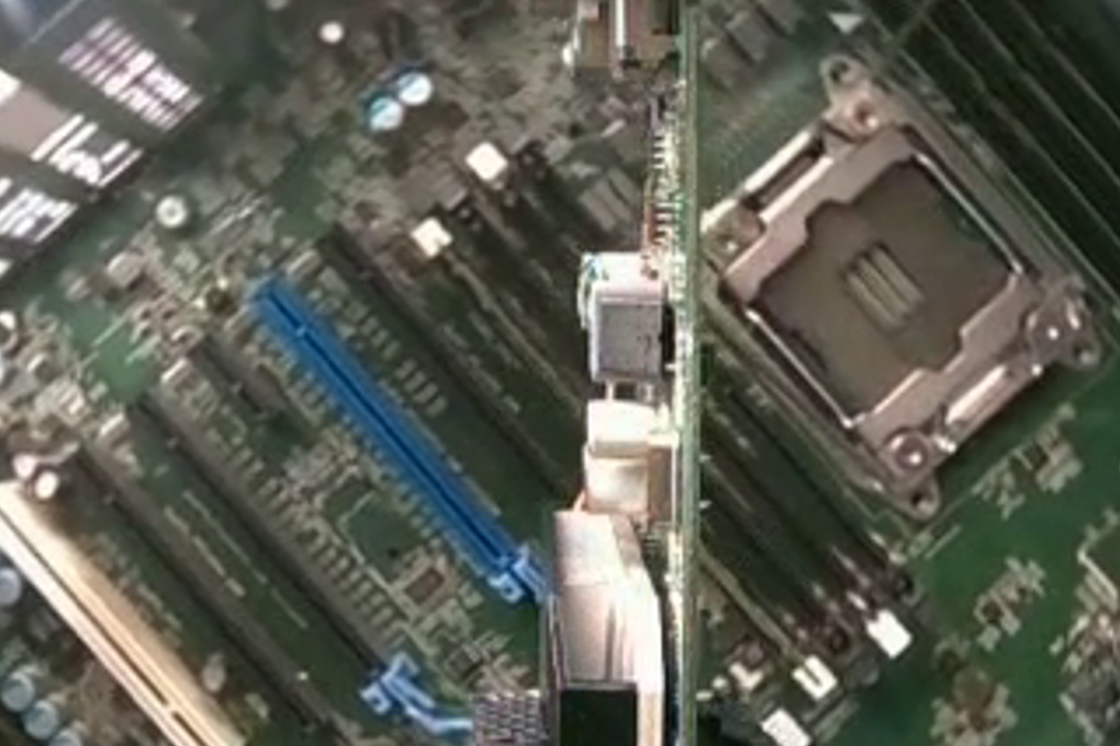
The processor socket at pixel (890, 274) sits 34 cm from the camera.
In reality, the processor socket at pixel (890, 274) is 8 cm wide.
